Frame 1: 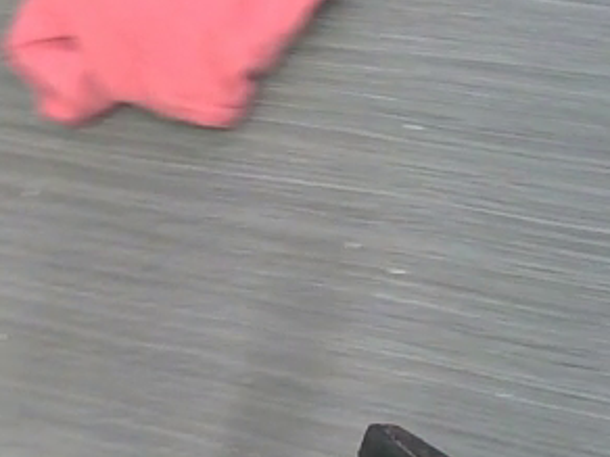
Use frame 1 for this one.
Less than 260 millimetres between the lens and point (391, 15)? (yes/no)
no

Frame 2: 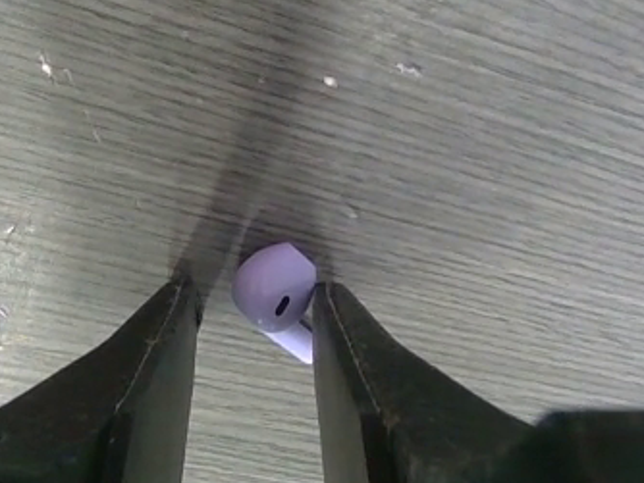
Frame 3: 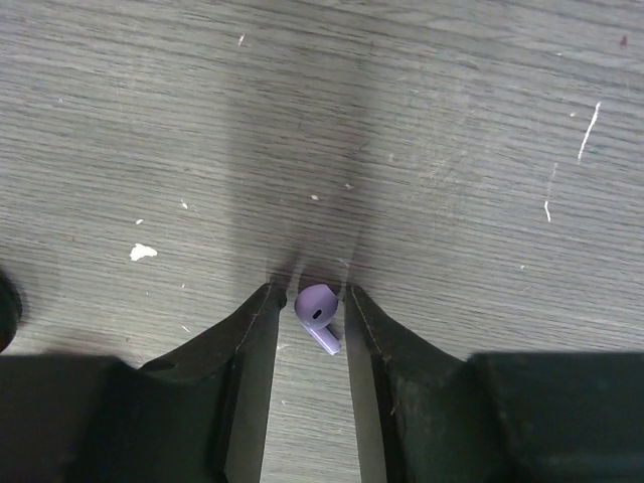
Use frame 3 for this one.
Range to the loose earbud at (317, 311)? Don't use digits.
one hundred forty-seven millimetres

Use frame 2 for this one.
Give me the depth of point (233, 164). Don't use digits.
one hundred thirty millimetres

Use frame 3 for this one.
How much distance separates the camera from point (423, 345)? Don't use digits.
eighty-seven millimetres

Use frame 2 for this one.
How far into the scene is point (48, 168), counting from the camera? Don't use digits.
one hundred twenty-five millimetres

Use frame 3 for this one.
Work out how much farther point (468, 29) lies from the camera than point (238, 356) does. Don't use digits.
twenty-five millimetres

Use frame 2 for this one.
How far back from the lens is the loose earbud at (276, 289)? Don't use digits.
one hundred forty-four millimetres

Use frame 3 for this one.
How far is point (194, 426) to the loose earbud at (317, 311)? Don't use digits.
ninety-five millimetres

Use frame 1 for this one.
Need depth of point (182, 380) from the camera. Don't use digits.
three hundred forty-one millimetres

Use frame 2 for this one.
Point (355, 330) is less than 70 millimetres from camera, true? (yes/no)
no

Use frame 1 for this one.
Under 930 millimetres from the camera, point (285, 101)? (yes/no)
yes

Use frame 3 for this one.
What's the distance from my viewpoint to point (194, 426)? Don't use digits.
fifty-four millimetres

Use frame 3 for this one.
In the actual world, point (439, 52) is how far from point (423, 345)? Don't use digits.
seventy-nine millimetres

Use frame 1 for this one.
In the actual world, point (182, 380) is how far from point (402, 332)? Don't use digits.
ninety-three millimetres

